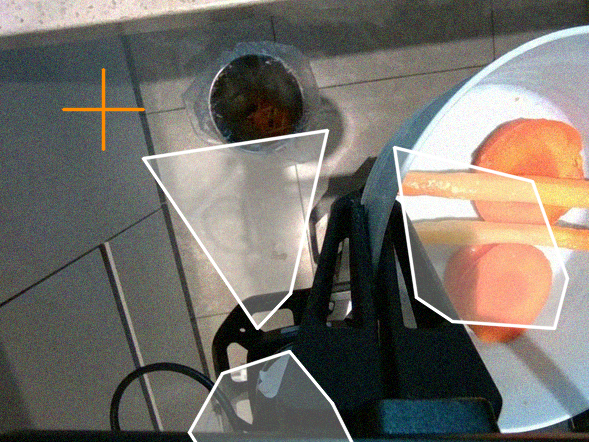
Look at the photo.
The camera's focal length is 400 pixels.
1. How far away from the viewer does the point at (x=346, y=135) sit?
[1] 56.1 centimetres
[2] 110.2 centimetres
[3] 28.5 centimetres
[2]
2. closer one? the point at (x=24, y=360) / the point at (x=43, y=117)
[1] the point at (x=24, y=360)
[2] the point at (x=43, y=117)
[1]
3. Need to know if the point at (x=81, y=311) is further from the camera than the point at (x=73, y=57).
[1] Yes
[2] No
[2]
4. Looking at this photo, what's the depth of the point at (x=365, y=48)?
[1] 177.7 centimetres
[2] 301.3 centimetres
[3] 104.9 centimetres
[3]
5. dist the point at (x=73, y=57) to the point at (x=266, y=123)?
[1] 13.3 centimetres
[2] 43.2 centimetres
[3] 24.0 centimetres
[2]
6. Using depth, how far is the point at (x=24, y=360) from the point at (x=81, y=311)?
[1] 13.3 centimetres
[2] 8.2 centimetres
[1]
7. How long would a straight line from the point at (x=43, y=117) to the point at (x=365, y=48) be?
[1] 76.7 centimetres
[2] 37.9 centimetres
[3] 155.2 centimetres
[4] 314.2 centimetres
[1]
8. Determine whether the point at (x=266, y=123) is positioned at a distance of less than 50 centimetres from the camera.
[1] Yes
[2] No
[2]
